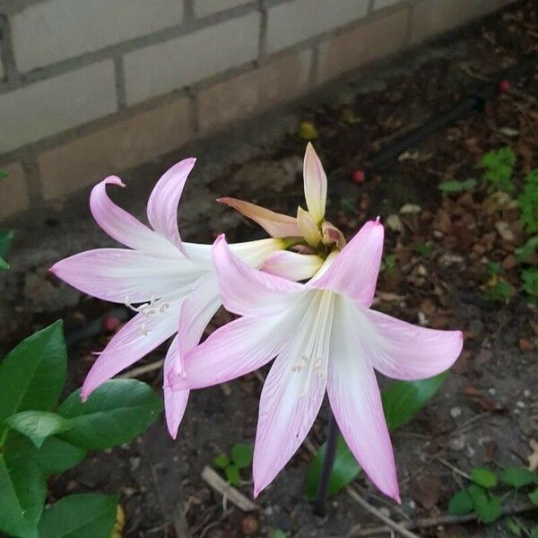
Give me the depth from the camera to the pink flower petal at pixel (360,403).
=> That's 402 mm.
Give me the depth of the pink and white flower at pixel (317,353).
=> That's 416 mm.
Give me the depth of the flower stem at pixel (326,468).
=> That's 534 mm.
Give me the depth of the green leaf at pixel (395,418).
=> That's 575 mm.
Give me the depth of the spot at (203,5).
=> That's 728 mm.
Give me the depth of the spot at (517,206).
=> That's 777 mm.
